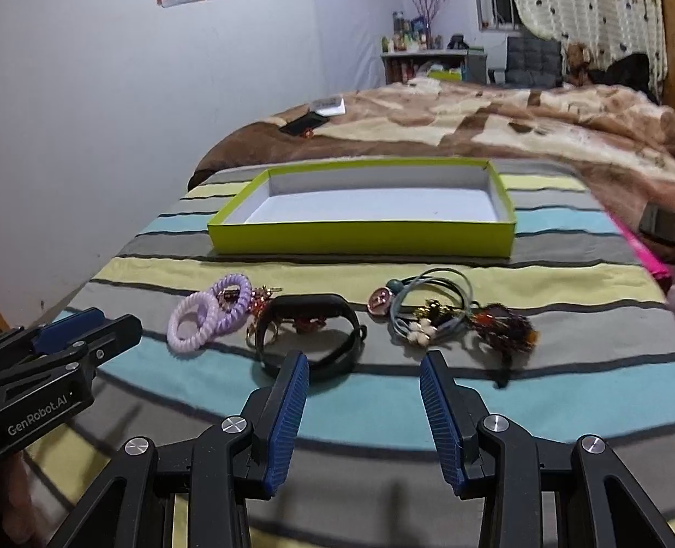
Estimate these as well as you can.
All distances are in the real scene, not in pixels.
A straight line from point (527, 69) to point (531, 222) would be 240.3 cm long.
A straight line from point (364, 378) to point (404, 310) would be 5.9 cm long.
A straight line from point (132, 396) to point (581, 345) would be 29.8 cm long.
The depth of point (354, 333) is 19.0 cm.
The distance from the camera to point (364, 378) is 18.4 cm.
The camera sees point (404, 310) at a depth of 22.2 cm.
